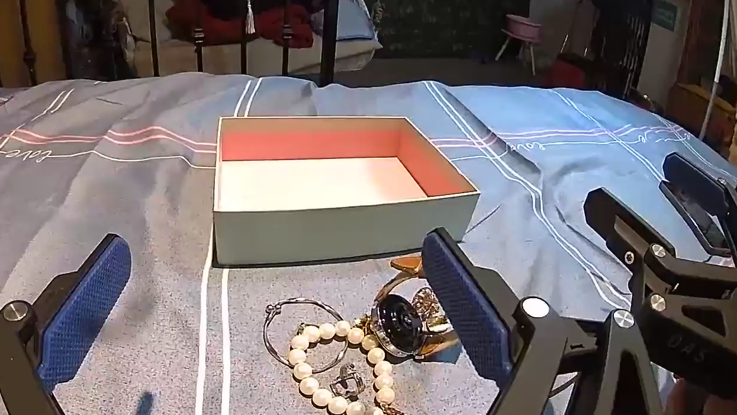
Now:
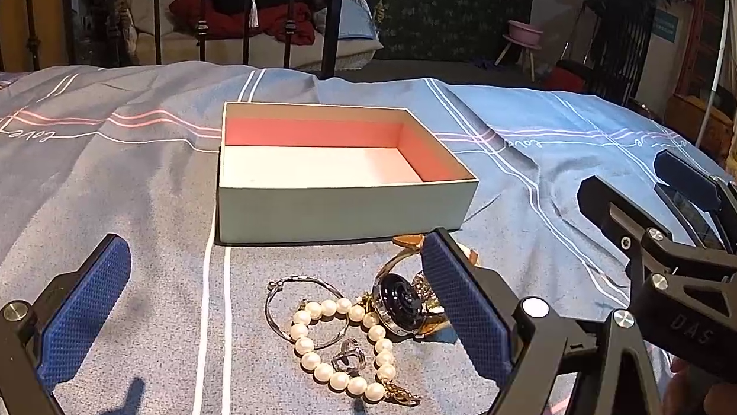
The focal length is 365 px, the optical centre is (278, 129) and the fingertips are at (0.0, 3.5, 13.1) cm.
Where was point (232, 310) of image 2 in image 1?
[230, 335]
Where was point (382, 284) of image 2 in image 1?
[381, 306]
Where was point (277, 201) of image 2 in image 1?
[273, 223]
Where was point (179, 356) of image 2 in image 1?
[178, 383]
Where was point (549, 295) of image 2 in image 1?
[550, 299]
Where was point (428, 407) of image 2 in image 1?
out of view
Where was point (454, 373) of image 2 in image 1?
[454, 394]
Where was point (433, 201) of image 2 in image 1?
[434, 214]
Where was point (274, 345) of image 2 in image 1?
[272, 370]
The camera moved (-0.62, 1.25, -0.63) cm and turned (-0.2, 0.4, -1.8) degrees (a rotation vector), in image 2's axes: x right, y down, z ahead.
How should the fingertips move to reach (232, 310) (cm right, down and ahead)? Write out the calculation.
In image 1: (230, 335)
Lens distortion: too large to triangulate
Estimated depth ≈ 19.1 cm
Right of the camera ≈ -2.7 cm
Down from the camera ≈ 10.4 cm
Offset = (right, down, depth) − fingertips = (-2.7, 10.4, 19.1) − (0.0, 3.5, 13.1) = (-2.7, 6.9, 6.0) cm
Would the fingertips close on that exact spot? no
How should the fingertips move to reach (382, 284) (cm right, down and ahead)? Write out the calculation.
In image 1: (381, 306)
Lens distortion: too large to triangulate
Estimated depth ≈ 18.9 cm
Right of the camera ≈ 5.9 cm
Down from the camera ≈ 8.8 cm
Offset = (right, down, depth) − fingertips = (5.9, 8.8, 18.9) − (0.0, 3.5, 13.1) = (5.9, 5.3, 5.8) cm
Would the fingertips close on that exact spot? no
